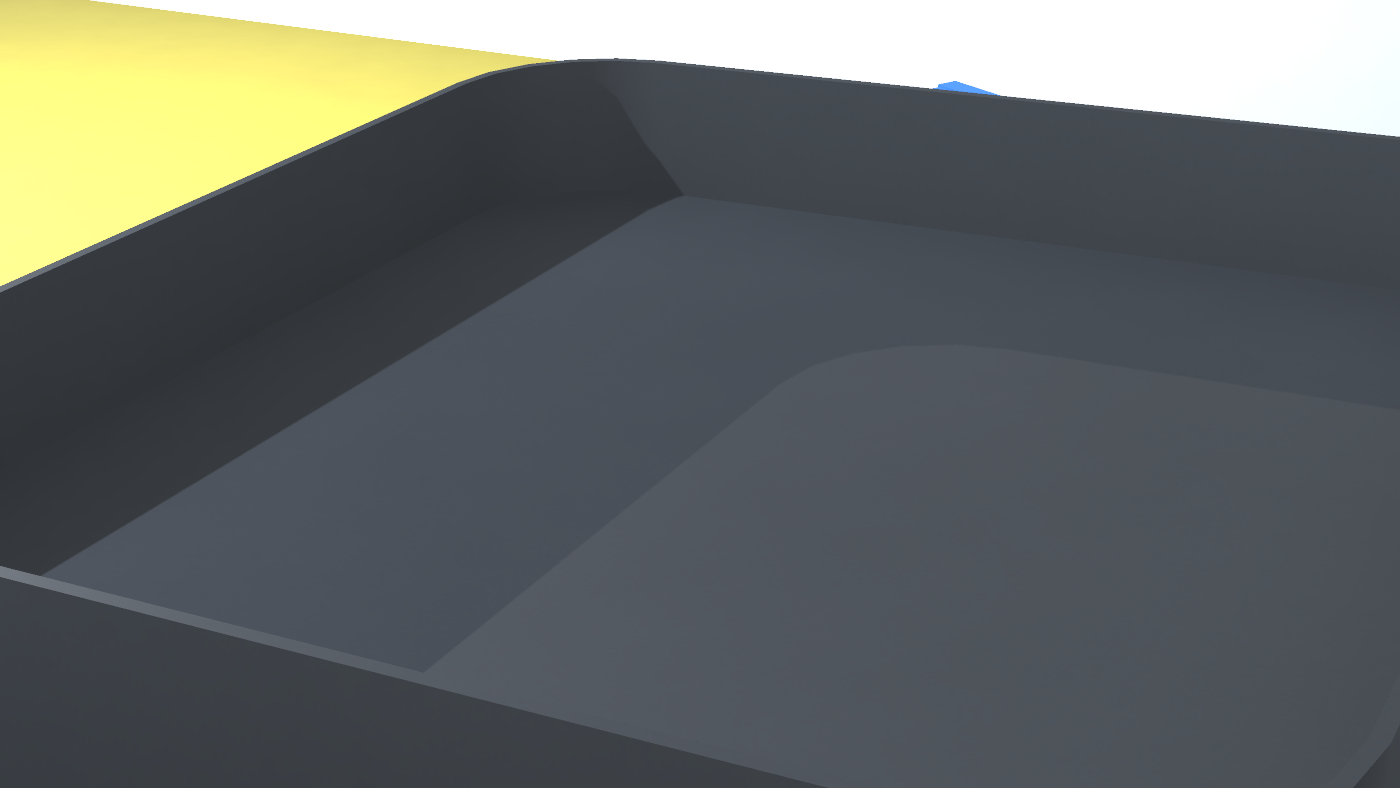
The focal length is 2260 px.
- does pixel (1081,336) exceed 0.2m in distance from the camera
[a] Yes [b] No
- [a]
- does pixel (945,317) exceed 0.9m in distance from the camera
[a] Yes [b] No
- [b]
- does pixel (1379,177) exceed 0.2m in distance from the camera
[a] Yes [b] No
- [a]
